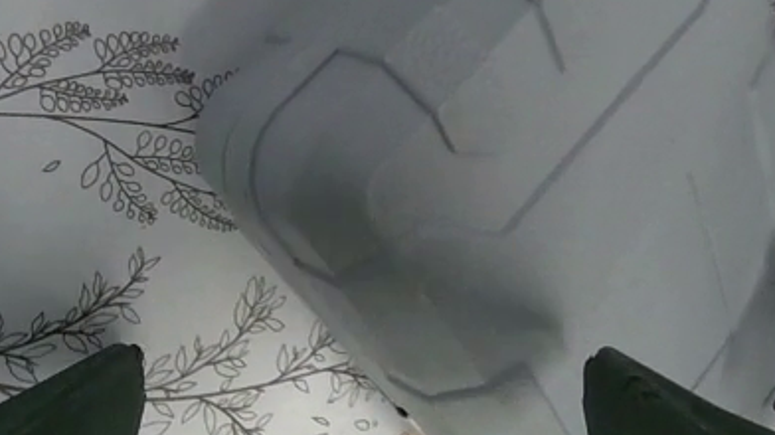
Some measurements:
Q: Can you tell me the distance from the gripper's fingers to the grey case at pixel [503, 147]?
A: 0.051 meters.
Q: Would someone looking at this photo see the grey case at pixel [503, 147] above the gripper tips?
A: Yes.
